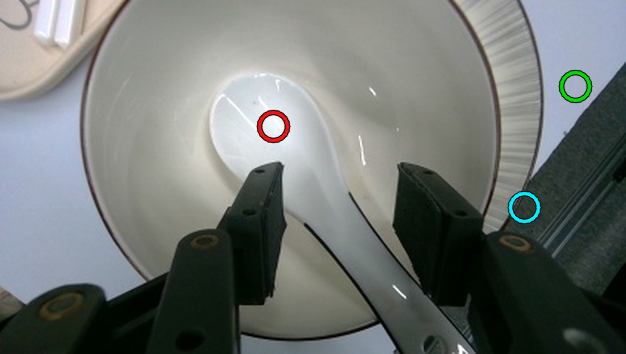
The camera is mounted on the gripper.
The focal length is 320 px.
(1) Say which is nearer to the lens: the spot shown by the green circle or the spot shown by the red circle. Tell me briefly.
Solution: The spot shown by the red circle is nearer.
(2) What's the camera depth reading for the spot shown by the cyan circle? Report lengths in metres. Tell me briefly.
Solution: Estimated at 0.892 meters.
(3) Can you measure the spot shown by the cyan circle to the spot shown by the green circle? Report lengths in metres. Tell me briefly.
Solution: ~0.844 meters
